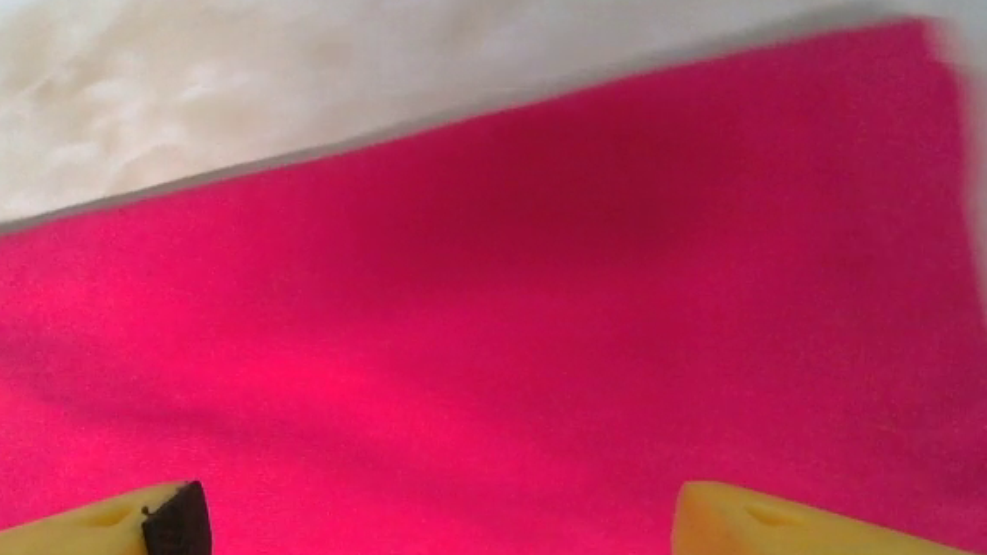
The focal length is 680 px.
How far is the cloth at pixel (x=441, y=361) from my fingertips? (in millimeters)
64 mm
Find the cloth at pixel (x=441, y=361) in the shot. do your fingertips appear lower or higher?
lower
